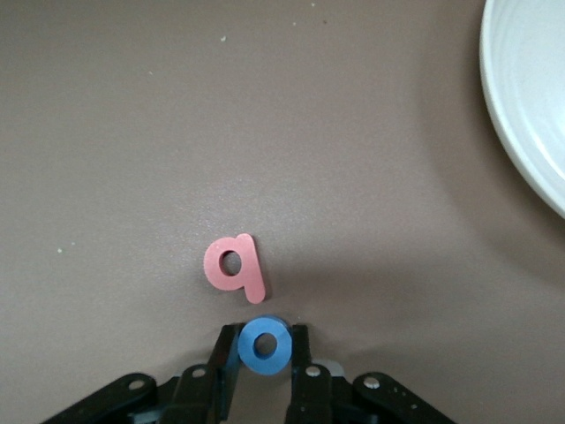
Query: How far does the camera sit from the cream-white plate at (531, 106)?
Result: 16.8cm, roughly.
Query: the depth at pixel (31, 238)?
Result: Somewhere near 16.8cm.
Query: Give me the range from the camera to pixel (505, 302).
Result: It's 16.2cm away.
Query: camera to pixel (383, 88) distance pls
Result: The camera is 17.7cm from pixel (383, 88).
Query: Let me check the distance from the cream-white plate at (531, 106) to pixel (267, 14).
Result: Estimated: 14.3cm.
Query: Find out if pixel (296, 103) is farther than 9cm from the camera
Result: yes
